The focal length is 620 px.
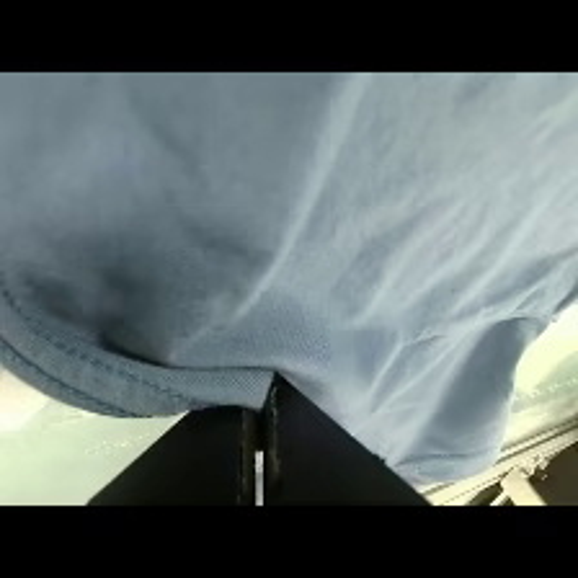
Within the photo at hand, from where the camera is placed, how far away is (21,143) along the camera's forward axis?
0.101 m

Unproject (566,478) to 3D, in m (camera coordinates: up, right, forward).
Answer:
(-0.147, 0.243, 0.508)

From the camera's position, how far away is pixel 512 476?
19.34 inches

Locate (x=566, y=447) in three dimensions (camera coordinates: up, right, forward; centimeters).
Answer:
(-12.7, 25.4, 53.0)

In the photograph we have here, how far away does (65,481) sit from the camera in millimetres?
174

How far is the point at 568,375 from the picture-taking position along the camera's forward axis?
43.3 centimetres

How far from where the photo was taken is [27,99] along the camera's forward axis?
9.7 centimetres

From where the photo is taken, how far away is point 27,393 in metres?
0.144

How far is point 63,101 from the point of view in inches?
3.96

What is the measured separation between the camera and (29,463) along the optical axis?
0.526 feet

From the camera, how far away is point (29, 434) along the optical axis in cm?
15.4
